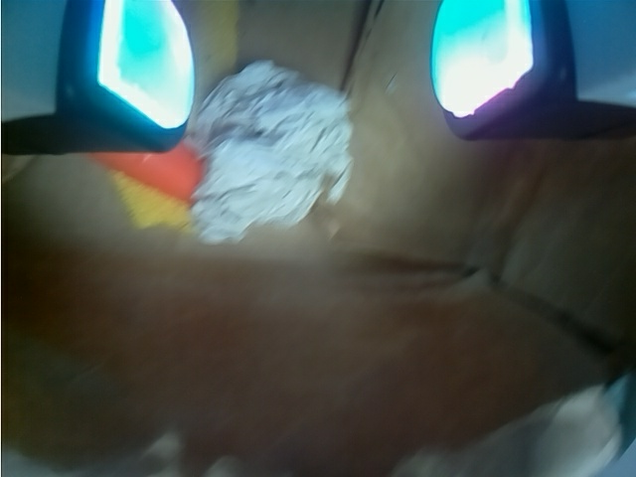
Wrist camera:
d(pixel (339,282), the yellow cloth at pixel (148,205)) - 9.0 cm
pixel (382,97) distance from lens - 14.3 cm
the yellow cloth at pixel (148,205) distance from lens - 13.0 cm
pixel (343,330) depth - 13.9 cm
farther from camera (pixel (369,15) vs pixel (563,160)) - pixel (563,160)
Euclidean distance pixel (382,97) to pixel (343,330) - 10.2 cm
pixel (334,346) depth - 13.1 cm
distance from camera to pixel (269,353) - 12.3 cm
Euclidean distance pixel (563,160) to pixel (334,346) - 14.2 cm
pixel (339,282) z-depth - 15.9 cm
